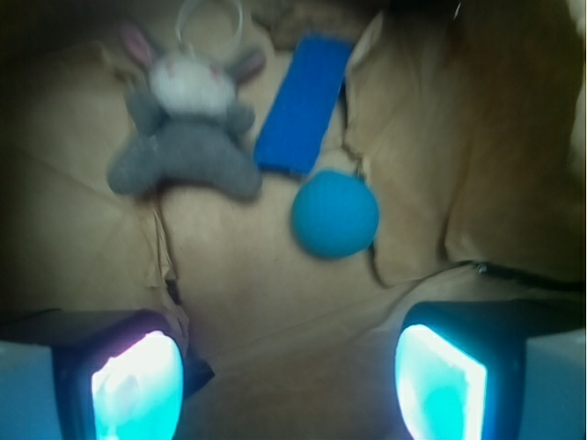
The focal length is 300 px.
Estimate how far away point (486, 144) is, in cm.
13.9
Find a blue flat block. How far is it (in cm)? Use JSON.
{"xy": [303, 102], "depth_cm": 13.6}
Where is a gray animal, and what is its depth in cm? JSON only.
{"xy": [183, 137], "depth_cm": 11.5}
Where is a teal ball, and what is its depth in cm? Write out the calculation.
Position in the image: (334, 213)
Edges: (293, 206), (378, 225)
Apparent span = √((378 - 293)² + (225 - 206)²) = 87 px
True span ≈ 3.9 cm
Distance = focal length · true span / apparent span = 300 · 3.9 / 87 = 13.4 cm
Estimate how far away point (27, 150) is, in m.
0.12
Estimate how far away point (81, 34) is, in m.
0.12
